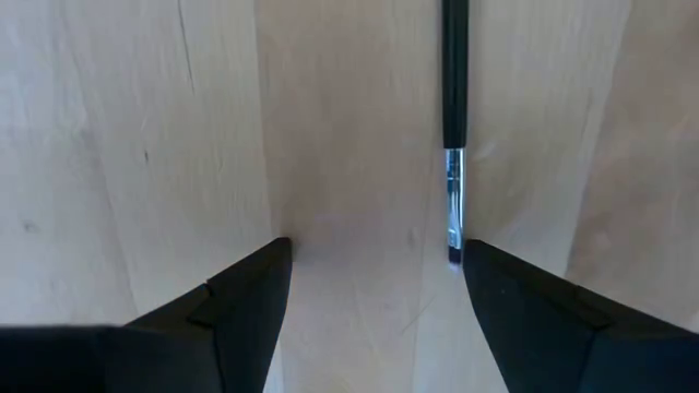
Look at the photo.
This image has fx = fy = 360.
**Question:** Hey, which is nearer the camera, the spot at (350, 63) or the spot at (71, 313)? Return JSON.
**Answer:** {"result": "spot at (350, 63)"}

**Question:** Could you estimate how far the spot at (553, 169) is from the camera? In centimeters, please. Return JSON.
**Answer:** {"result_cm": 10.0}

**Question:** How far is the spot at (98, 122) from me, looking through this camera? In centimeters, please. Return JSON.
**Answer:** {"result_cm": 9.4}

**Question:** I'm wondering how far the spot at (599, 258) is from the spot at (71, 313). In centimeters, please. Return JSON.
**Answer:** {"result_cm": 17.0}

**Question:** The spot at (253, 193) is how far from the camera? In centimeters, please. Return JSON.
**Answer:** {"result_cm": 10.1}

